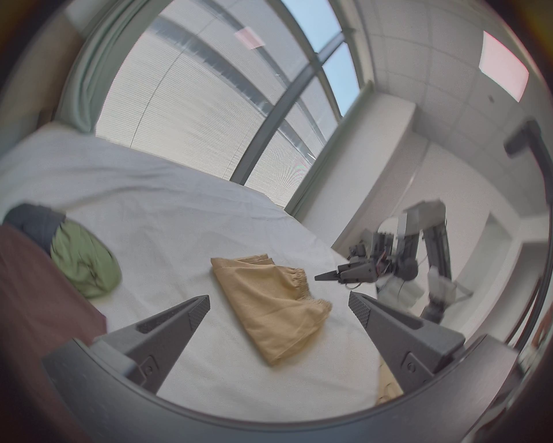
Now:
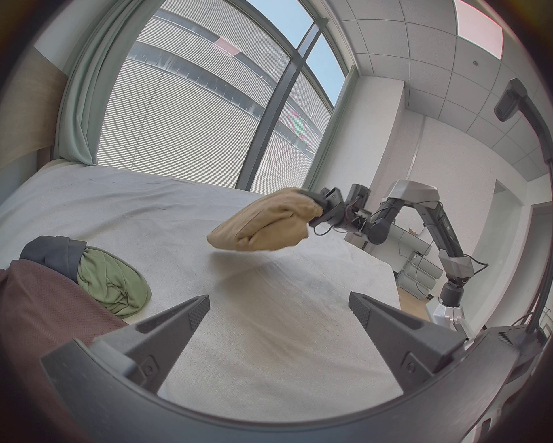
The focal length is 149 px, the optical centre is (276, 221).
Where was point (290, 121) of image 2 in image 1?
[296, 123]
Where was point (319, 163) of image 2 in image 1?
[318, 169]
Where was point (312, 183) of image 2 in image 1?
[307, 187]
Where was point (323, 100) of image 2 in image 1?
[333, 108]
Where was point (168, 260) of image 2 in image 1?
[145, 245]
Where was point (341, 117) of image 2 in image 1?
[347, 128]
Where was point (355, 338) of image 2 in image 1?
[327, 352]
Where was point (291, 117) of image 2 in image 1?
[298, 119]
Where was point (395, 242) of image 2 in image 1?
hidden
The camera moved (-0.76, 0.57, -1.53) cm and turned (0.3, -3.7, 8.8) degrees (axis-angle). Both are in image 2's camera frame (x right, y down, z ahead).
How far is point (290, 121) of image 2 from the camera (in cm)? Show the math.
Same point in image 1: (296, 123)
Lens distortion: too large to triangulate
Depth ≈ 152.6 cm
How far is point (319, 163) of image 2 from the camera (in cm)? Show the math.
Same point in image 1: (318, 169)
Lens distortion: small
With the camera's turn undone = (318, 169) rotated by (-0.3, 3.7, -8.8) degrees = (320, 162)
Shift in x = 320 - 319 = 1 px, too small to triangulate
Depth ≈ 201.2 cm
